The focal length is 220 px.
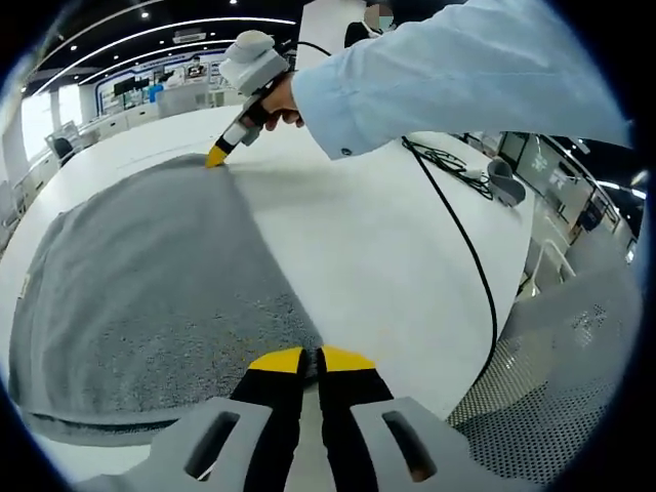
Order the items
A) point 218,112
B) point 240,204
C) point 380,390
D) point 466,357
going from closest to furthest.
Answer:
point 380,390 → point 466,357 → point 240,204 → point 218,112

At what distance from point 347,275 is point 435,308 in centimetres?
8.1

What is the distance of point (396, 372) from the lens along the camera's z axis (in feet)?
0.391

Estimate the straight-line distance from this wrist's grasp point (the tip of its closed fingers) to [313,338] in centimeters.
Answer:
1.0

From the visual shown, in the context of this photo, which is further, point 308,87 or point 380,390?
point 308,87

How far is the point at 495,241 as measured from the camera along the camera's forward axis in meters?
0.262

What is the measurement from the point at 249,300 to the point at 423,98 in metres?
0.211

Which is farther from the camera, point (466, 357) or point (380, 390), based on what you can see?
point (466, 357)

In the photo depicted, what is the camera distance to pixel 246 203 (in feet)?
0.737

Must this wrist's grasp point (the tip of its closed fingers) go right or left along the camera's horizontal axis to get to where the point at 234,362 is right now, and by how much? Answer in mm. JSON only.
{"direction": "left", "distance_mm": 49}

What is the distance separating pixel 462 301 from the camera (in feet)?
0.549

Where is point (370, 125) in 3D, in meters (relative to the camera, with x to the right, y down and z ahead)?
(0.048, -0.118, 0.180)

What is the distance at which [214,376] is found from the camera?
3.96 inches

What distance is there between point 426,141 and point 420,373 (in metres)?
0.845

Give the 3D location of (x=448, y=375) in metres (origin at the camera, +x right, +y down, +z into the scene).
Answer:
(0.092, 0.091, 0.117)

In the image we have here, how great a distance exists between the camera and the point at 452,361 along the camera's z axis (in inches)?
4.93

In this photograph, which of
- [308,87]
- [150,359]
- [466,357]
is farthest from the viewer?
[308,87]

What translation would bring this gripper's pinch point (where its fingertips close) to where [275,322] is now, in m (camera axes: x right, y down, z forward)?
(-0.027, -0.002, 0.011)

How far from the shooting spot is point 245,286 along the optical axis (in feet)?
0.492

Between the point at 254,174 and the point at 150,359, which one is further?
the point at 254,174

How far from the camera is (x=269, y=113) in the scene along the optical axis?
8.86 inches

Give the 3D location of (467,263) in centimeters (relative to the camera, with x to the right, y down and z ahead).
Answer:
(16.9, 1.7, 20.8)

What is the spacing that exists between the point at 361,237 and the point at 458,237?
0.475ft

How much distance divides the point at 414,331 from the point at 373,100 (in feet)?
0.644

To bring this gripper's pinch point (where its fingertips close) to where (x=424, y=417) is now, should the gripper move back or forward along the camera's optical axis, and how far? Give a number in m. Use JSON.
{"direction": "back", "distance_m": 0.079}

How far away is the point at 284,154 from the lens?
0.346 meters

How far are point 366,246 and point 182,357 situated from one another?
17.7 cm
